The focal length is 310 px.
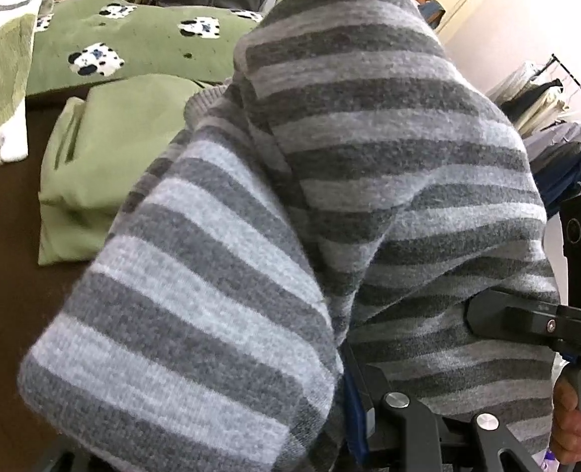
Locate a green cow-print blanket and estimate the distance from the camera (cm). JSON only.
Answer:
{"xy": [139, 44], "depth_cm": 48.8}

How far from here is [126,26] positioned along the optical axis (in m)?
0.49

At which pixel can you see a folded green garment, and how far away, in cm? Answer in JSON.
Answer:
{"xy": [100, 160], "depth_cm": 32.7}

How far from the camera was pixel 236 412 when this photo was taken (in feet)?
0.17

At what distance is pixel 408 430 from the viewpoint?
0.06 m

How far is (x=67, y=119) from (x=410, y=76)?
516 millimetres

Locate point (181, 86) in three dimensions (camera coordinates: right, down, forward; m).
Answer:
(-0.181, -0.258, 0.466)

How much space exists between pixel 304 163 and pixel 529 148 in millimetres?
1468

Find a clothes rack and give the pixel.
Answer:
(557, 134)

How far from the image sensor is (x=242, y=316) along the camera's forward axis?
6.1cm

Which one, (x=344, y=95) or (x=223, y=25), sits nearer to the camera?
(x=344, y=95)

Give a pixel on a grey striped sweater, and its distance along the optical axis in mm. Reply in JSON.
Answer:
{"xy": [330, 215], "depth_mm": 80}

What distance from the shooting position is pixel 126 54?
18.69 inches

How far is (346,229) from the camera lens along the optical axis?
3.12 inches

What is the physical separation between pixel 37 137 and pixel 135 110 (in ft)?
0.84

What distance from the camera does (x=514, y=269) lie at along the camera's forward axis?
98 mm

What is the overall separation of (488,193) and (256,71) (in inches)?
3.26

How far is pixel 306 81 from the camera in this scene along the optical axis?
7.5cm

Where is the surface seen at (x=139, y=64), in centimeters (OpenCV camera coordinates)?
(-28.2, -33.8, 48.3)

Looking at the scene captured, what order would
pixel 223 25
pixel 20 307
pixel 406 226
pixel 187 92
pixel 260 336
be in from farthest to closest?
1. pixel 223 25
2. pixel 187 92
3. pixel 20 307
4. pixel 406 226
5. pixel 260 336

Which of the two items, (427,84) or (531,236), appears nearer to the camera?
(427,84)
